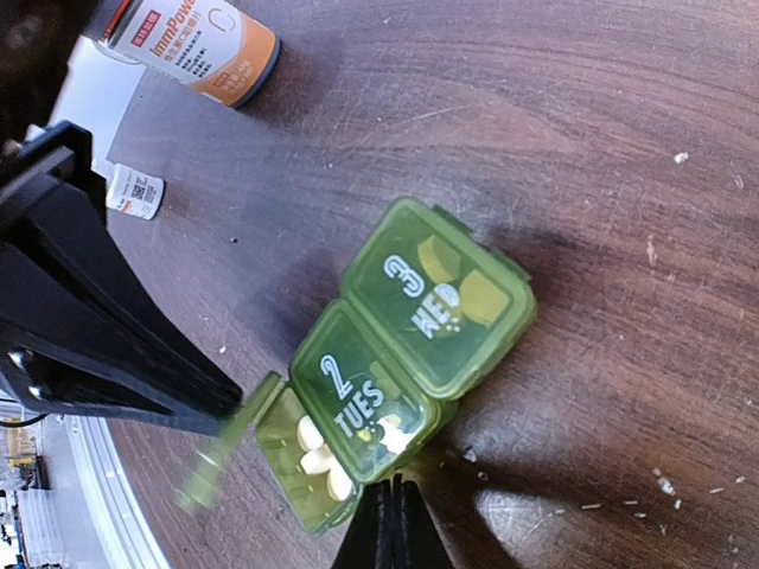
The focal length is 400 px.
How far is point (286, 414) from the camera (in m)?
0.101
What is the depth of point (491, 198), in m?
0.105
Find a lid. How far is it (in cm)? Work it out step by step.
Pixel: (448, 305)
Edge pixels: (392, 349), (476, 245)
Size in pixels = √((476 - 392)² + (349 - 245)²) = 134 px
Real size ≈ 2.7 cm
Depth = focal length × real size / size in pixels = 400 × 2.7 / 134 = 8.1 cm
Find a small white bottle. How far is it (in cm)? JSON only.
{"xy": [135, 192], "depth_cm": 24.2}
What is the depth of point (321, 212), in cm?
14.5
